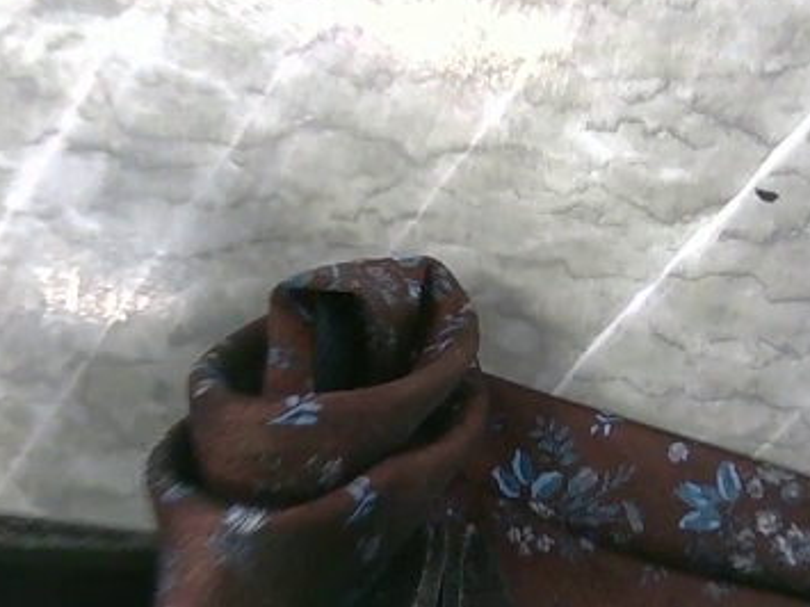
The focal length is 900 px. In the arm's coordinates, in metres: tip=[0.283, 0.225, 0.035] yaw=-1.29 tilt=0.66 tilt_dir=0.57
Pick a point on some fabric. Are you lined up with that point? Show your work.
Fabric: at (687, 569)
Where the gripper would land if lowered straight down: (479, 506)
Gap right in the image ≈ 0.039 m
Gap up in the image ≈ -0.008 m
Image right, in the arm's axes = (cos(yaw), sin(yaw)) = (cos(-1.29), sin(-1.29)) = (0.277, -0.961)
Image up, in the arm's axes = (-sin(yaw), cos(yaw)) = (0.961, 0.277)
Move = gap right × image right + gap up × image up = 0.039 × (0.277, -0.961) + (-0.008) × (0.961, 0.277) = (0.003, -0.040) m
Target = tip + move = (0.283, 0.225) + (0.003, -0.040) = (0.286, 0.185) m
Length of the move = √(0.003² + (-0.040)²) = 0.040 m
Lined up (within 0.02 m)? 0.040 ≥ 0.02, so no
